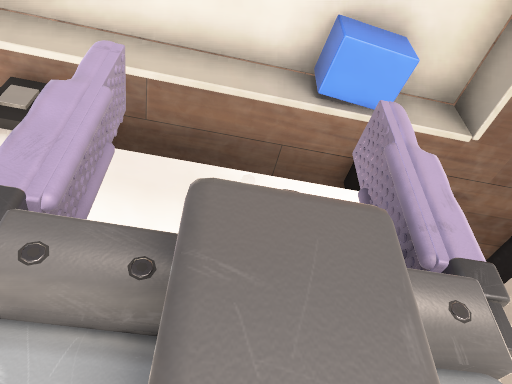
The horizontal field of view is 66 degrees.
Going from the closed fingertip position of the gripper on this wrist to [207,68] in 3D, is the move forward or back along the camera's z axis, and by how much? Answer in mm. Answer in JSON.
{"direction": "forward", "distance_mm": 231}

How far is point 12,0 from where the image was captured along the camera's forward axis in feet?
1.237

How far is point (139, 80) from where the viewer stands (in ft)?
3.474

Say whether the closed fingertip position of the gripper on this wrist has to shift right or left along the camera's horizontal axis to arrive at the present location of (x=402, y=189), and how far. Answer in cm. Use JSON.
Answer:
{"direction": "right", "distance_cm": 4.6}

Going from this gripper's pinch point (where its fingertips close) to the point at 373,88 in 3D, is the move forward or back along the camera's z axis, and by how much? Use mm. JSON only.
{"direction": "forward", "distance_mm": 222}

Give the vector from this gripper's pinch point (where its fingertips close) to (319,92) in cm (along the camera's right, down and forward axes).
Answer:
(6.3, -6.2, 22.7)

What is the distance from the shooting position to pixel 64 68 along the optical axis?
40.96 inches

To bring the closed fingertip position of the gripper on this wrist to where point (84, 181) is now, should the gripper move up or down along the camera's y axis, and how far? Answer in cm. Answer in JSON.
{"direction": "down", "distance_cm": 3.1}

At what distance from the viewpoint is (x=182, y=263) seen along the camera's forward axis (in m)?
0.046

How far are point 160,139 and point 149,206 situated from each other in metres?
0.369

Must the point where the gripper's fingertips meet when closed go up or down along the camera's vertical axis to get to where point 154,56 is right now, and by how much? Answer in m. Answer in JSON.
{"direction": "up", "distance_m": 0.096}

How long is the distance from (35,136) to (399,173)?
10.2 centimetres

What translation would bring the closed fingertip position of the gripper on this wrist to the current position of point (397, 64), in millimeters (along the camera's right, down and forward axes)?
(131, -82, 204)

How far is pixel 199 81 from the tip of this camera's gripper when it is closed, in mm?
228

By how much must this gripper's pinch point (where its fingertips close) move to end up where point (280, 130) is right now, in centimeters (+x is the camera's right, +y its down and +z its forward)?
(7.4, -14.6, 100.6)

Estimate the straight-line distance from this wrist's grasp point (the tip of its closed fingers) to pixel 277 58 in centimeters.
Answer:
27.7

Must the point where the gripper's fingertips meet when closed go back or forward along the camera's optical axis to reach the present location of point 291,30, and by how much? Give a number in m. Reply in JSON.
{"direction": "forward", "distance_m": 0.235}

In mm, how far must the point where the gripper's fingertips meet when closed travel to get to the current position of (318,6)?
267

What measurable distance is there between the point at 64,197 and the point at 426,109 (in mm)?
405

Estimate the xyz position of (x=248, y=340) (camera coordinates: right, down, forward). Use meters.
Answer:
(-0.001, 0.015, 0.041)
